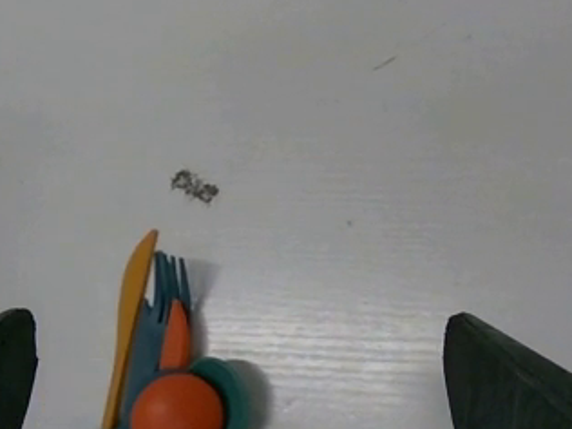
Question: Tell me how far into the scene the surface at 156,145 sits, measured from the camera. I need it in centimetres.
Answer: 38.6 centimetres

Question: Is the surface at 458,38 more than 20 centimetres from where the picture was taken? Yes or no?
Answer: yes

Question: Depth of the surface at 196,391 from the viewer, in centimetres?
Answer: 32.4 centimetres

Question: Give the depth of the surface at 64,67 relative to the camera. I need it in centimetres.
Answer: 42.4 centimetres

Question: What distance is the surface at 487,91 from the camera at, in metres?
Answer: 0.324 metres

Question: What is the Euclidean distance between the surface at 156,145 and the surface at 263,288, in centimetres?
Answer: 10.3 centimetres

